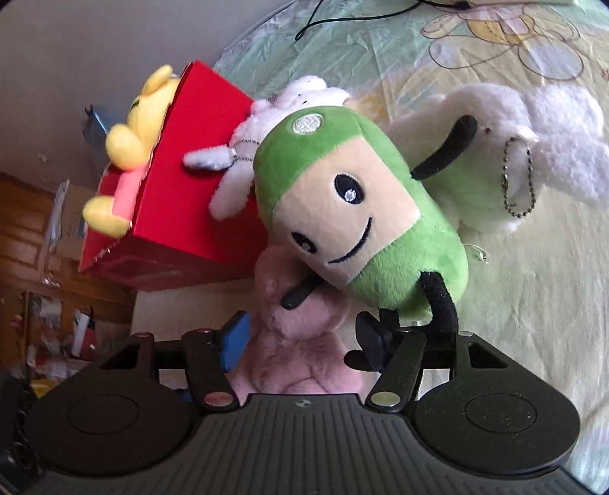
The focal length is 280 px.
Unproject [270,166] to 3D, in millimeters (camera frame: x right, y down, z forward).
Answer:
(-17, -39, 134)

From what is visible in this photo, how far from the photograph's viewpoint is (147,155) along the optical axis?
0.205 meters

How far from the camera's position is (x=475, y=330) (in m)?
0.145

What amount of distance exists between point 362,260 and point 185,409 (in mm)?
95

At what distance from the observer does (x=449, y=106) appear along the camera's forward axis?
0.401ft

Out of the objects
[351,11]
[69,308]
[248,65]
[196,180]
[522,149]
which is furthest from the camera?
[69,308]

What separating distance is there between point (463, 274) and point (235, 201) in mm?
167

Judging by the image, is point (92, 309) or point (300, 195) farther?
point (92, 309)

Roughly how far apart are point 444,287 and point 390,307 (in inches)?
1.26

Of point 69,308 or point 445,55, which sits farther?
point 69,308

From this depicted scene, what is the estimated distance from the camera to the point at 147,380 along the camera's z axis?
57mm

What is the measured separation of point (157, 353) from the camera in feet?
0.261

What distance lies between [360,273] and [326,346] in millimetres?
68

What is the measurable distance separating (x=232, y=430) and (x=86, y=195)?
1483 millimetres

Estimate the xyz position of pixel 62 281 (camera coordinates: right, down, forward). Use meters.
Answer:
(-2.148, 0.305, 1.829)

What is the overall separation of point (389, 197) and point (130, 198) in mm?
197

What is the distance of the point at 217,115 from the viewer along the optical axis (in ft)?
0.806

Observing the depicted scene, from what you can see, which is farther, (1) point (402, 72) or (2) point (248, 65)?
(2) point (248, 65)

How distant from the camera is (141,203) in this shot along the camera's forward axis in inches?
7.01

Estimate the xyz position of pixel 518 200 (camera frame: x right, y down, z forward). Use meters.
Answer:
(0.101, -0.022, 0.106)

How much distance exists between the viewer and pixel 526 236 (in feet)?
0.451

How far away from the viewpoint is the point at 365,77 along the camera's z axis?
25.8cm

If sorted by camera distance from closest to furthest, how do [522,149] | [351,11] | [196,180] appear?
[522,149] < [196,180] < [351,11]
